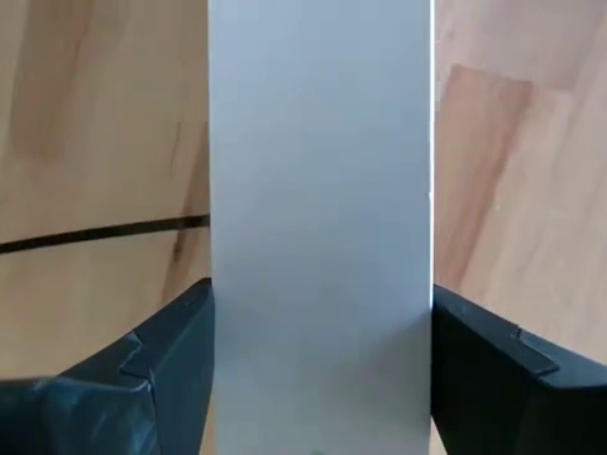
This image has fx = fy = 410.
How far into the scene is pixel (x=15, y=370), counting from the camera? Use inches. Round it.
7
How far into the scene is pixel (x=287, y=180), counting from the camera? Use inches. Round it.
3
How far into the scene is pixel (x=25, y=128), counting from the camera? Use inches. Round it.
7
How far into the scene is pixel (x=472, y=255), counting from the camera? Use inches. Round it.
6
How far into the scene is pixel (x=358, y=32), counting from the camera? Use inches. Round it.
3
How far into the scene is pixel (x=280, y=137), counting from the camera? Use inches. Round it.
3
